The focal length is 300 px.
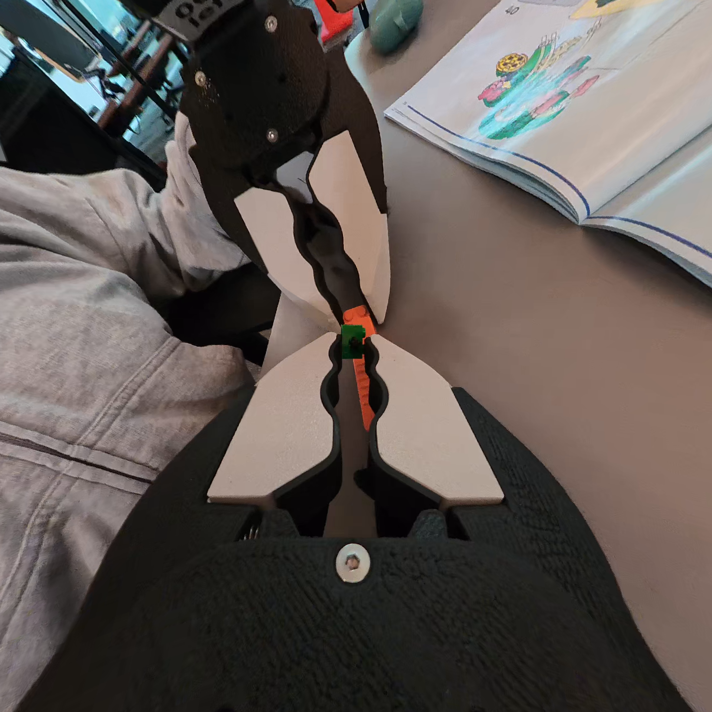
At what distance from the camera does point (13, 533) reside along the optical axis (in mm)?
147

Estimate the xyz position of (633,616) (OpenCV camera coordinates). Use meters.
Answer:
(0.081, 0.076, 0.087)

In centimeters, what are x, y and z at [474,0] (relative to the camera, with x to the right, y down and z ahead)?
(9.7, -29.1, 24.4)

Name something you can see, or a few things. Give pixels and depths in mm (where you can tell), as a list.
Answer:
- long ribbed orange strip (364, 389)
- small green brick (351, 342): 134 mm

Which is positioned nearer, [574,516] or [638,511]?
[574,516]

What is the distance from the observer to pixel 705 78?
0.119m

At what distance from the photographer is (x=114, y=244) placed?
0.942 feet

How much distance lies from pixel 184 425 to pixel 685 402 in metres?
0.276

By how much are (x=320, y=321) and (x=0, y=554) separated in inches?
7.41

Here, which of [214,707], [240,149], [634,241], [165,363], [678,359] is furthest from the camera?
[165,363]

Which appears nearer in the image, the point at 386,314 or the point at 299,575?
the point at 299,575

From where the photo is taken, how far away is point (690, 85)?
12.0 centimetres

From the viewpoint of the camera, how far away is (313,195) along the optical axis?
0.482 feet

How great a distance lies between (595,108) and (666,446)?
0.493 ft

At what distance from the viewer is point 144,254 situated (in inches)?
12.28

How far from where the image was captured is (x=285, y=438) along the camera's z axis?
7.8 cm

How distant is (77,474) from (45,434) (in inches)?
1.11

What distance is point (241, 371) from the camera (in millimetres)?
313
